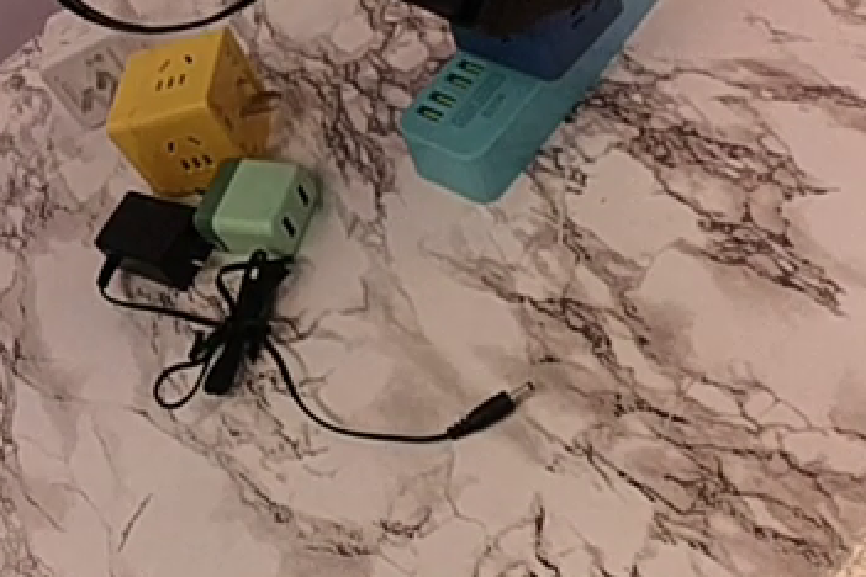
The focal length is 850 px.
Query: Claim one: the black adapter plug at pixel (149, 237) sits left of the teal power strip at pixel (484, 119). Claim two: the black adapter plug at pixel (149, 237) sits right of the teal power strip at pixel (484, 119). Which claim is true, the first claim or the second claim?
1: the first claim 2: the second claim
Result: 1
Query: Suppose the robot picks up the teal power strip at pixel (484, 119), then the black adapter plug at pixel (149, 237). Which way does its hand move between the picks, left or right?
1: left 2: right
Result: 1
